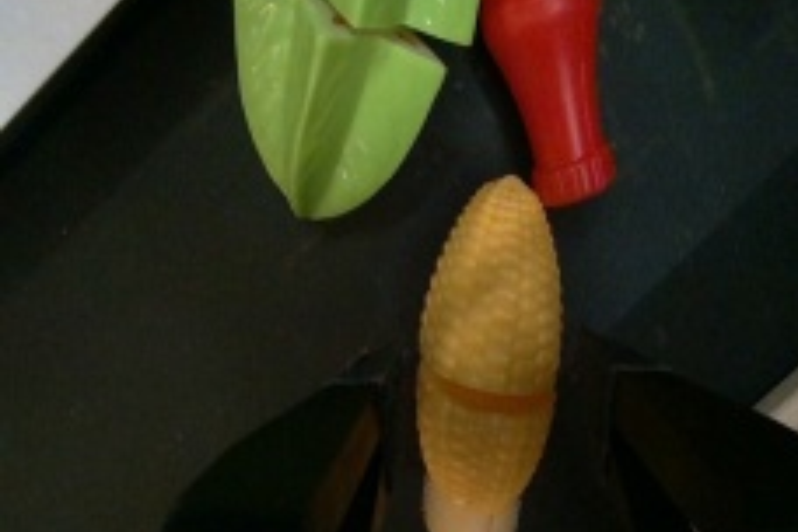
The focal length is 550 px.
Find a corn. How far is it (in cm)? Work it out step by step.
Location: (488, 351)
Edge pixels: (418, 369), (558, 369)
Size in pixels = 558 - 418 = 140 px
Actual size ~ 3.6 cm
Depth = focal length * actual size / size in pixels = 550 * 3.6 / 140 = 14.1 cm
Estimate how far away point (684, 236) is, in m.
0.166
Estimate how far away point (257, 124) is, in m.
0.136
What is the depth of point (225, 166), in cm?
15.9
